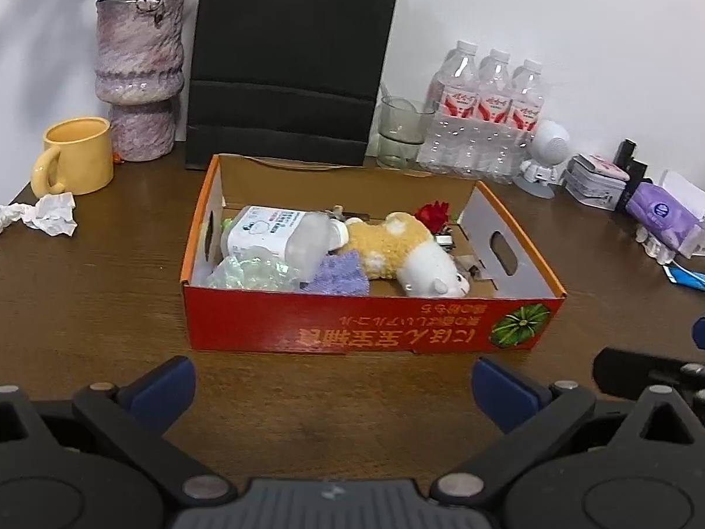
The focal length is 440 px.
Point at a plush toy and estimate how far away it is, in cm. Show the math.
Location: (399, 247)
Edges: (347, 228), (467, 280)
Size in pixels = √((467 - 347)² + (280 - 228)²) = 131 px
True size ≈ 13.1 cm
Distance = focal length · true size / size in pixels = 440 · 13.1 / 131 = 44.0 cm
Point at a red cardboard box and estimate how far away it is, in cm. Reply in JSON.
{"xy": [490, 313], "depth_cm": 35.6}
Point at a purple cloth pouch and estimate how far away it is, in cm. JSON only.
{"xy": [668, 221], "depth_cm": 59.4}
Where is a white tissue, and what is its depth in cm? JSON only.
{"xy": [50, 216], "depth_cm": 43.4}
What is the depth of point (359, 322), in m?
0.339
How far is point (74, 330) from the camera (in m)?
0.333
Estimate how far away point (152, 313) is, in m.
0.368
